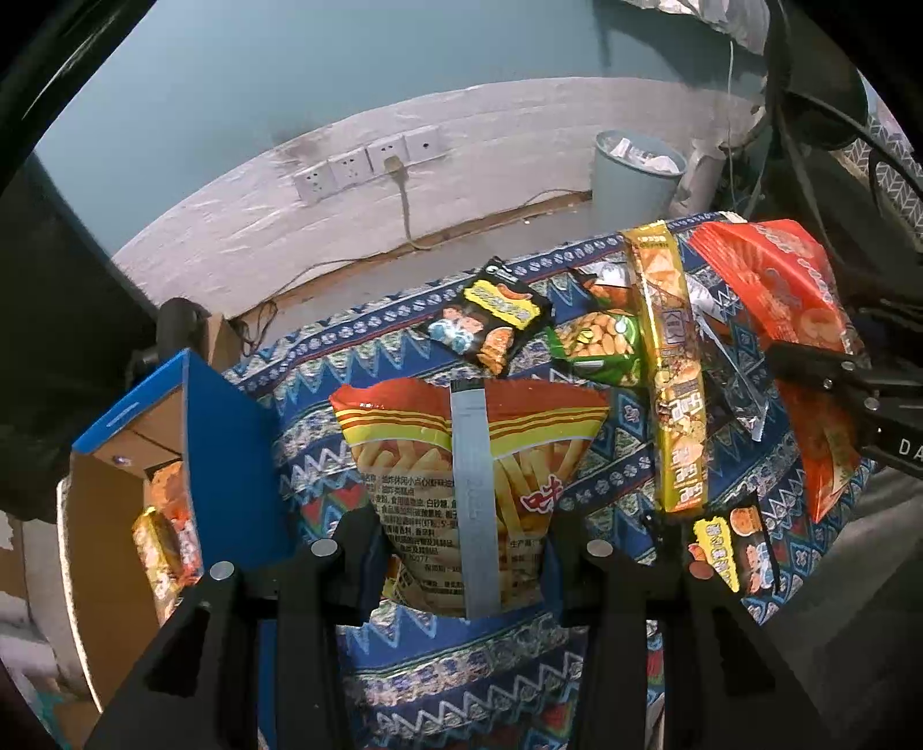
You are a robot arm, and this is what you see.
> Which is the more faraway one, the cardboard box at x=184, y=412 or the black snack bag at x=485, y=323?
The black snack bag, I'd say.
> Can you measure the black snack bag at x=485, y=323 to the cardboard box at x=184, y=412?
About 226 mm.
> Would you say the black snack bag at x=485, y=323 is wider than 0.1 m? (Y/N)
N
